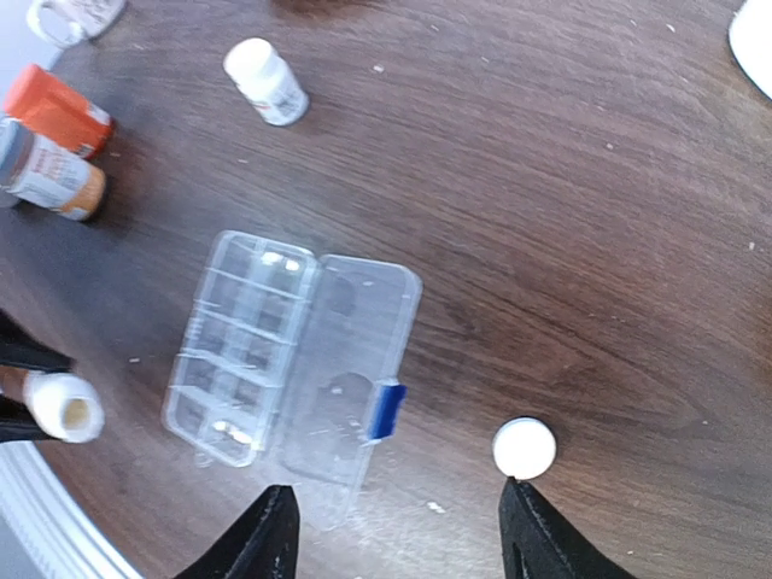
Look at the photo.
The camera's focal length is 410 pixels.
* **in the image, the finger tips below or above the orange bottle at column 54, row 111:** below
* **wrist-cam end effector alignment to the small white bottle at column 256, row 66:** 82 millimeters to the left, 122 millimeters up
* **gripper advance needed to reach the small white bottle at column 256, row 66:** 179 millimeters
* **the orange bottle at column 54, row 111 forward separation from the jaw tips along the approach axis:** 227 millimeters
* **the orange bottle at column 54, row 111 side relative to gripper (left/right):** left
